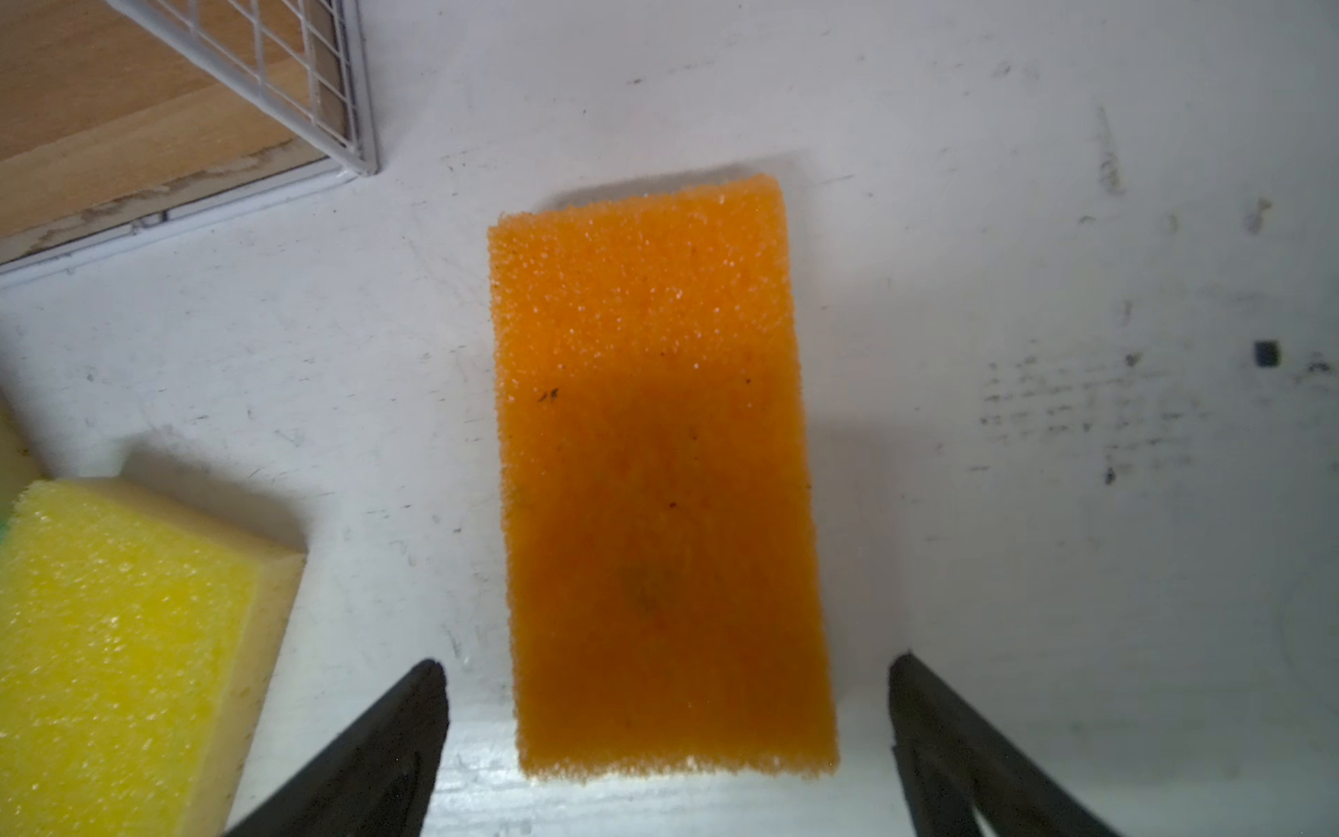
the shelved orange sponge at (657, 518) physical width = 6.5 centimetres
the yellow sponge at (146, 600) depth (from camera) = 11.4 centimetres
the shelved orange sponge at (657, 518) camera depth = 10.0 centimetres
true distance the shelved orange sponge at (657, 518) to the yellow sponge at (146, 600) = 12.8 centimetres
